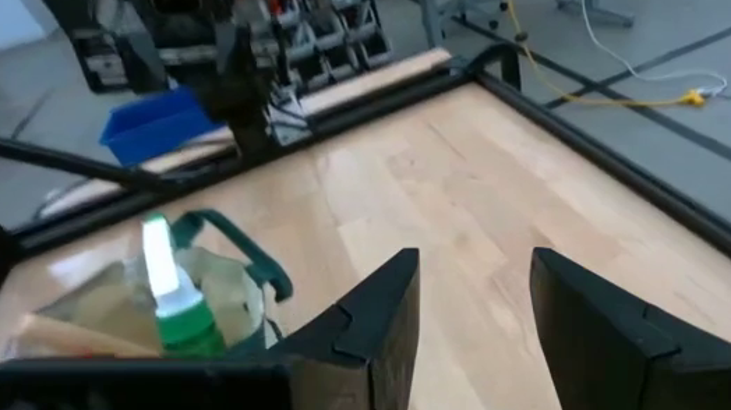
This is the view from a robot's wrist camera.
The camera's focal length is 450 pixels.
To back away from the green-white bottle at 193,339, should the gripper move toward the right or left side of the image? Return JSON.

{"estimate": "right"}

Should a hand pushing the green-white bottle at 193,339 toward the gripper rest on its right side, camera's view? Return JSON.

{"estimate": "no"}

